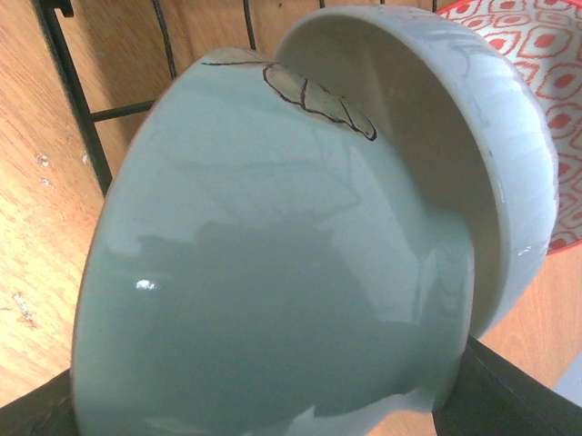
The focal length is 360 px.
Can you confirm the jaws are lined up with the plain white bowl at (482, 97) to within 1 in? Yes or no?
No.
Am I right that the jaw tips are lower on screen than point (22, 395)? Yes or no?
No.
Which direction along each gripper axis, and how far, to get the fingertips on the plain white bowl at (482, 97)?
1.6 in right, then 2.4 in up, then 0.3 in forward.
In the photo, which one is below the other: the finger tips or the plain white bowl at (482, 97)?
The finger tips.
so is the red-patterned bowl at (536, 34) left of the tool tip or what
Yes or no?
No.
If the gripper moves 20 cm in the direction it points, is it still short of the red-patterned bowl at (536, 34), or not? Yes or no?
No.
